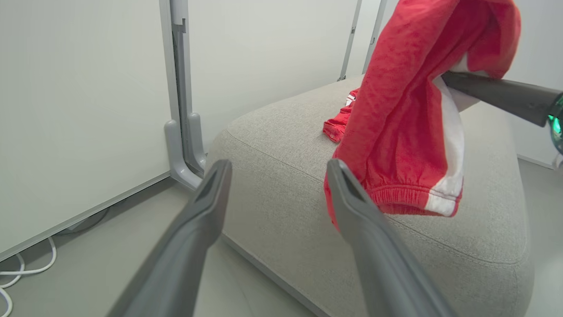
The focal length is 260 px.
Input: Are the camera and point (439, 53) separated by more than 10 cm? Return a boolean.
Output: True
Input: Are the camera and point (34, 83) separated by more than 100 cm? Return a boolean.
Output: False
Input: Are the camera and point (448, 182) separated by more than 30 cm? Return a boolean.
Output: False
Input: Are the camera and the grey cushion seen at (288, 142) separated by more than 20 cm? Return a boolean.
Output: True
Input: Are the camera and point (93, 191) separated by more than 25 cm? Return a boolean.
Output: True
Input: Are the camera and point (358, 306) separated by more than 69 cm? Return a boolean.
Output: False
